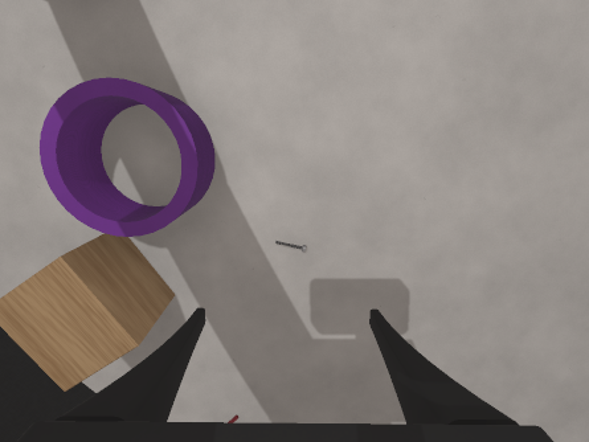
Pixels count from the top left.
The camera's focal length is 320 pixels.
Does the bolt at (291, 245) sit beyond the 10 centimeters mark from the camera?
Yes
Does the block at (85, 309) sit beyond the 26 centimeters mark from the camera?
No
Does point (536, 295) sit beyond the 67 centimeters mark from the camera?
No
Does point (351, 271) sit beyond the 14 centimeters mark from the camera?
Yes
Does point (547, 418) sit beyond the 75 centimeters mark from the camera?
No
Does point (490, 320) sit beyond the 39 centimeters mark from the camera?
No
